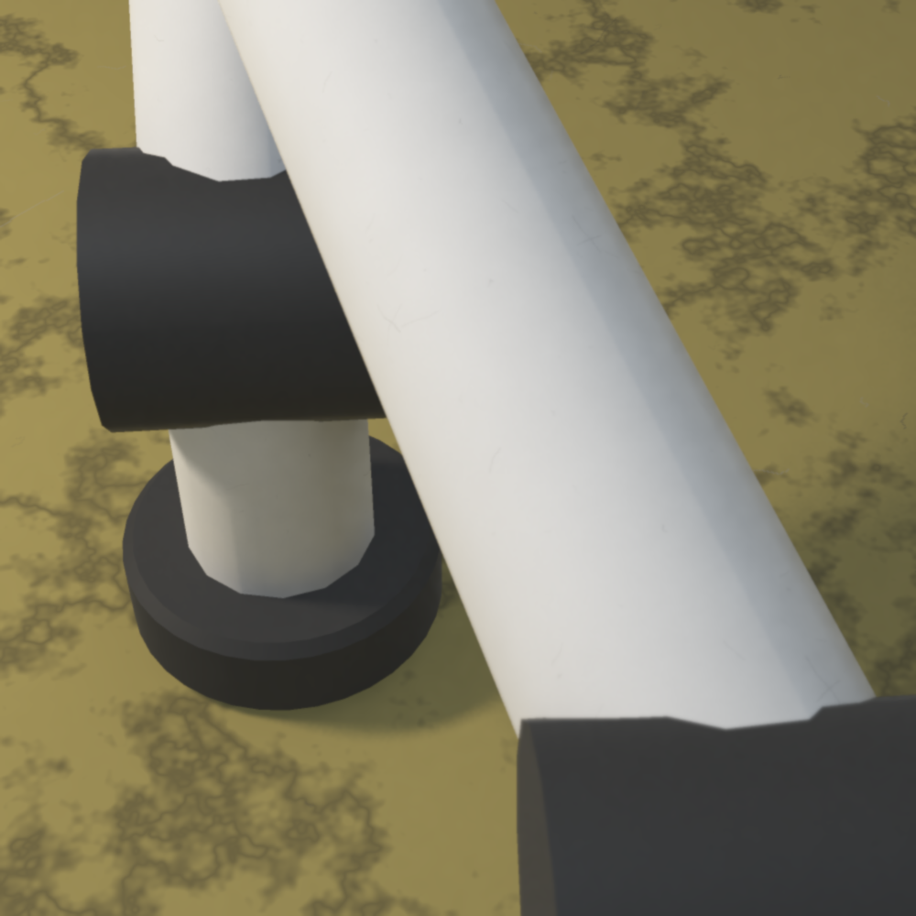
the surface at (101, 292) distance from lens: 18.4 inches
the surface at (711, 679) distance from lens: 11.5 inches
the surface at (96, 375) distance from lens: 18.8 inches
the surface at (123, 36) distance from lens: 33.6 inches
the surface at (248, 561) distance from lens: 21.8 inches
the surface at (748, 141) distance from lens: 31.2 inches
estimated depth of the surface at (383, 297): 14.2 inches
